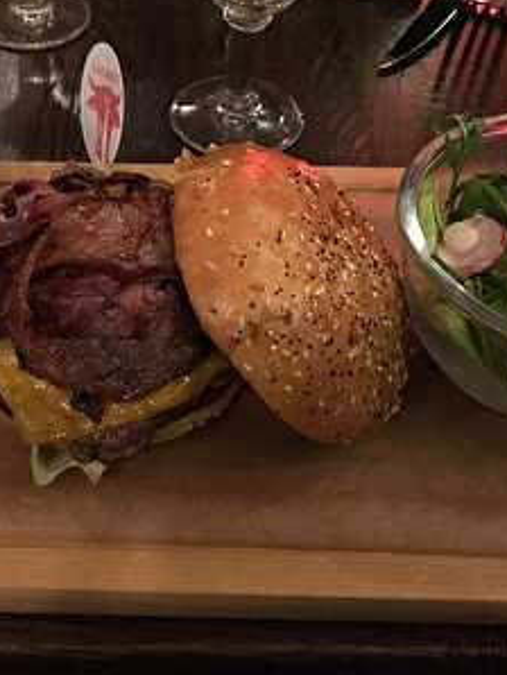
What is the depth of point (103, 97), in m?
0.393
